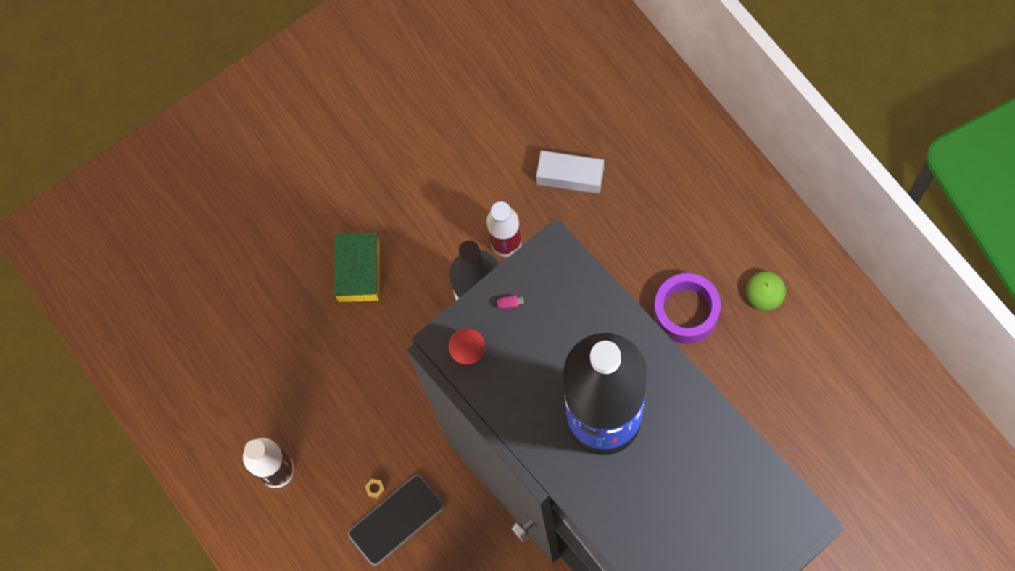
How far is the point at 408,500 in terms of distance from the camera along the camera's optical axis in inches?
99.24

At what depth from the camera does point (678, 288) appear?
2.584 metres

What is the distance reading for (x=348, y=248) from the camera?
2.608m

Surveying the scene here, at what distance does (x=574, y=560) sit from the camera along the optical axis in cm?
247.8

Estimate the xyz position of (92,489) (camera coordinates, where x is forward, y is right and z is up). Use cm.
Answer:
(343.0, -87.0, -42.8)

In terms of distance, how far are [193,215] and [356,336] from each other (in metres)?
0.344

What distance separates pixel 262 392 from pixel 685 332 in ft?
2.209

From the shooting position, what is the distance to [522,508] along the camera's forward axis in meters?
2.206

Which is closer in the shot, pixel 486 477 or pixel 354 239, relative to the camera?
pixel 486 477

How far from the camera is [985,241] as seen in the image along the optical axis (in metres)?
3.005

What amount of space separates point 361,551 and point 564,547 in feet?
1.019

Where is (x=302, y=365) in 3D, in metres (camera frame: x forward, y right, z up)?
(2.599, -0.325, -0.127)

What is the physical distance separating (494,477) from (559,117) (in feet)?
2.366

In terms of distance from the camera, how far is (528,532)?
8.003 feet

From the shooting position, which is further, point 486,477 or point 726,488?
point 486,477

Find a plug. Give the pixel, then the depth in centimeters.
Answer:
(510, 302), 197.5 centimeters

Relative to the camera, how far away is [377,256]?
2.613 m

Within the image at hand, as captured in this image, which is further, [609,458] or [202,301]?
[202,301]
